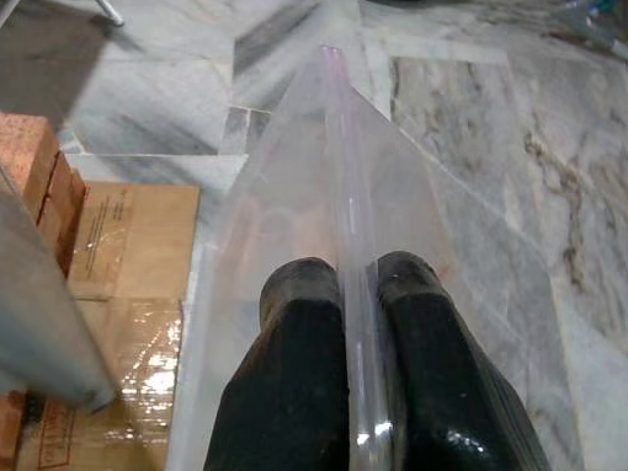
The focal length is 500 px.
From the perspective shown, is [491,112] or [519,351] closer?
[519,351]

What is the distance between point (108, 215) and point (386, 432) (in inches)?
36.50

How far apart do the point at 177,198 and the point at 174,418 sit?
40.0 cm

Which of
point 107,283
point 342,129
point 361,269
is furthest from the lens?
point 107,283

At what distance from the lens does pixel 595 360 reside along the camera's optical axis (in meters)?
0.88

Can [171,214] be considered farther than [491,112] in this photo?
No

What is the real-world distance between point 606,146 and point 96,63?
3.802ft

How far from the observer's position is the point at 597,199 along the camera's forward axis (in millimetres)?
1063

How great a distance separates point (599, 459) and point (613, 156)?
2.198 ft

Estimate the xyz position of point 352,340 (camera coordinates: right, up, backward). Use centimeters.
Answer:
(0.5, -1.5, -7.0)

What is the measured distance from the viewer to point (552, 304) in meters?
0.93

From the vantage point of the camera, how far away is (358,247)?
0.09 metres

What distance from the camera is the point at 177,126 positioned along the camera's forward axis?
1024mm

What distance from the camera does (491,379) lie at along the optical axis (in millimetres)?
63

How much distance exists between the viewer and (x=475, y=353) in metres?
0.07

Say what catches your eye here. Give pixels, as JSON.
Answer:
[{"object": "clear plastic bag", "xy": [336, 177]}]

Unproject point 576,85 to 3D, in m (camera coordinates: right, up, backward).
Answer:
(0.649, 0.370, -1.236)

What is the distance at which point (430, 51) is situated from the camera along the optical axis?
1231 millimetres
